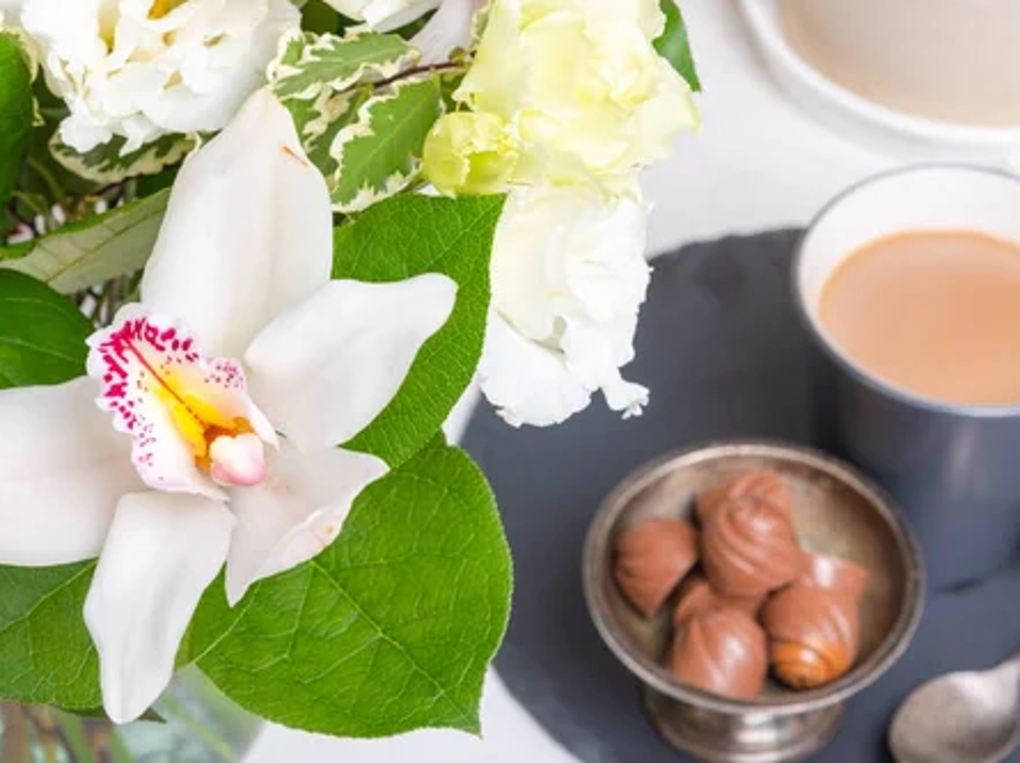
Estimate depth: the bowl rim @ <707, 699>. Looks like 23.3 in.
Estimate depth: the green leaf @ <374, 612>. Looks like 17.5 in.
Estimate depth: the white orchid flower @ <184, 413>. Looks like 15.9 in.
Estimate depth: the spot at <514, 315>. Looks like 17.3 in.
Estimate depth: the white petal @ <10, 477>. Looks like 15.9 in.
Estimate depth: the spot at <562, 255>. Looks like 16.9 in.
